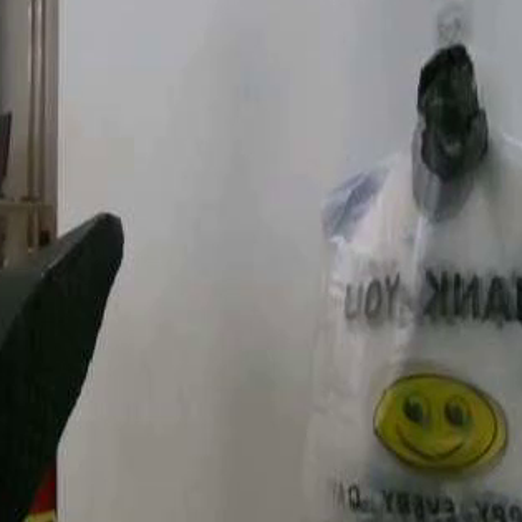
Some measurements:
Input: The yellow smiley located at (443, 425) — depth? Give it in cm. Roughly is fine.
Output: ~46 cm
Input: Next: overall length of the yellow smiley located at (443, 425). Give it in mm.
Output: ~111 mm
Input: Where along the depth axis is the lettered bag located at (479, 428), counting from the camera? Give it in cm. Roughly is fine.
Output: ~46 cm
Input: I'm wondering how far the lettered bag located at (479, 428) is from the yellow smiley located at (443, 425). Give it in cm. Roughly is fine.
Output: ~3 cm
